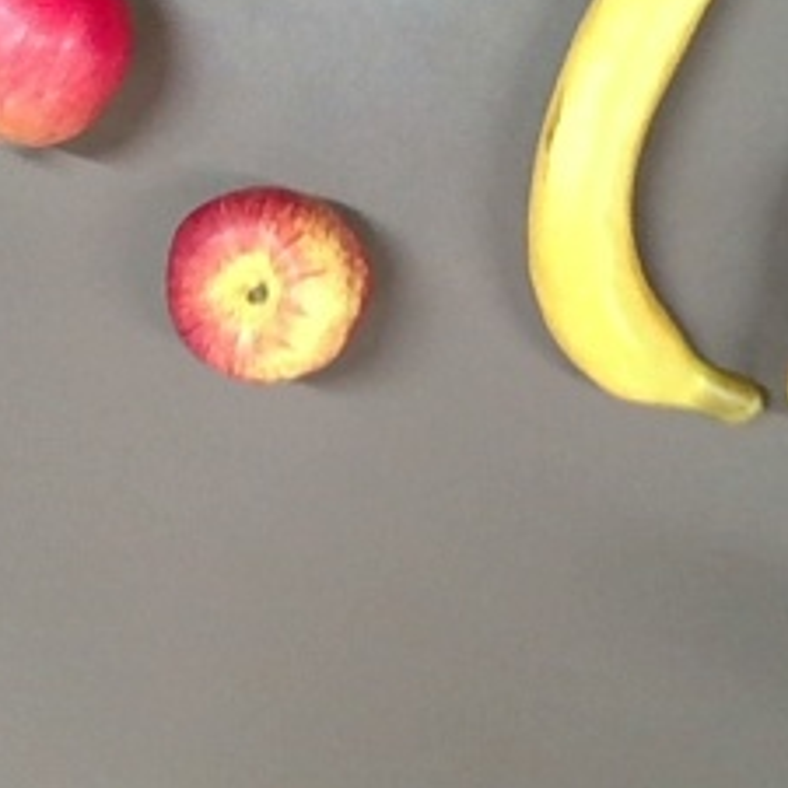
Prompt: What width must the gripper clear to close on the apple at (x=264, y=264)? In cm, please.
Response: About 7.4 cm across.

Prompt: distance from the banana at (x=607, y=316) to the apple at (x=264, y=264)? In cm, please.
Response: Approximately 12.3 cm.

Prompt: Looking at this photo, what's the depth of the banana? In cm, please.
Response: About 48.2 cm.

